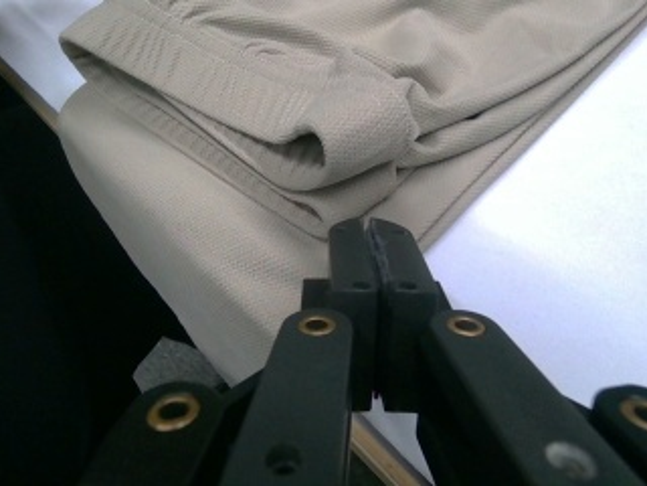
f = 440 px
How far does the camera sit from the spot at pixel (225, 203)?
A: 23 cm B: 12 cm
B
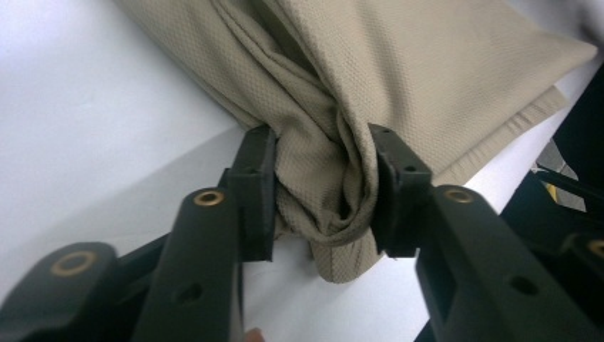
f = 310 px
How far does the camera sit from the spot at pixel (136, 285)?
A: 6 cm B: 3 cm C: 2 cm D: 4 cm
A
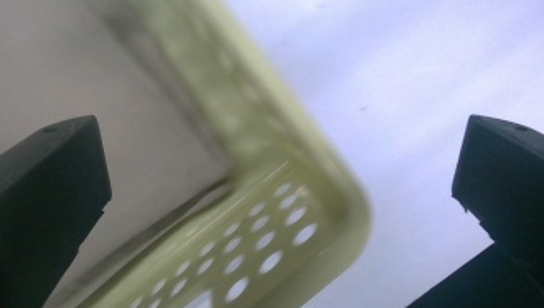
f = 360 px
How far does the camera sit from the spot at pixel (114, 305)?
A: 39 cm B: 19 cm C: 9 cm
B
